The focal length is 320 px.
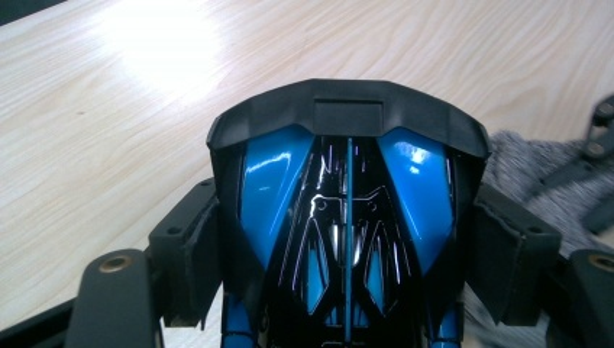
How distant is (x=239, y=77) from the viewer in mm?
249

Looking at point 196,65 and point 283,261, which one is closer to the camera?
point 283,261

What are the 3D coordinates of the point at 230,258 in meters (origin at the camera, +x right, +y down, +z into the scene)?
(-0.020, 0.022, 0.081)

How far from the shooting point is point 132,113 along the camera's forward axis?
0.742 ft

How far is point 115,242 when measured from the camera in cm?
18.1

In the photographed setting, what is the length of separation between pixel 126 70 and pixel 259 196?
0.759 ft

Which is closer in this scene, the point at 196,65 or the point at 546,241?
the point at 546,241

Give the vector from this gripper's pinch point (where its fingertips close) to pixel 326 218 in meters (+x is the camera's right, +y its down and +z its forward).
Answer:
(-0.005, 0.003, -0.037)

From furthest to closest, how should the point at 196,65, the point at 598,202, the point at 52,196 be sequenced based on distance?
the point at 196,65, the point at 52,196, the point at 598,202

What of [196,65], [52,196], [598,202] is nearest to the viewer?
[598,202]

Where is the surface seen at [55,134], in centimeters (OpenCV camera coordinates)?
(-17.3, -2.8, 21.4)

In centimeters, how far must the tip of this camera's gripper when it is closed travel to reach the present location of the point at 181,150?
14.0

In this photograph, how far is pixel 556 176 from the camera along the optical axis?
182mm

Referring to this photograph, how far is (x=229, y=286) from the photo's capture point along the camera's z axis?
81 millimetres

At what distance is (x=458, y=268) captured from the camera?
77 millimetres

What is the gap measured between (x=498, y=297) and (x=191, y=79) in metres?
0.243

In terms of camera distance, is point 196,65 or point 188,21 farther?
point 188,21

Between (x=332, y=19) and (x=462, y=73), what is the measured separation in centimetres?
12.6

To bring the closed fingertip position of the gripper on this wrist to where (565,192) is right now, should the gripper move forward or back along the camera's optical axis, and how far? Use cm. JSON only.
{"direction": "forward", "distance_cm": 6.1}

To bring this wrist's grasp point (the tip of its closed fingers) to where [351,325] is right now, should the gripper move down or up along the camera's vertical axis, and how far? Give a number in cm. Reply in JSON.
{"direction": "down", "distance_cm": 3.0}

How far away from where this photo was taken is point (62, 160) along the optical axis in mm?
204

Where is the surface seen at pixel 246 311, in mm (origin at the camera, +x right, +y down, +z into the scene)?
(-15, 34, 79)

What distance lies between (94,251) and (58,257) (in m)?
0.019

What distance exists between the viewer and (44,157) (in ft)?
0.671

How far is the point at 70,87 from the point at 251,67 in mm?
136

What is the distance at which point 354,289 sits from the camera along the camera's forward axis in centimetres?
7.7
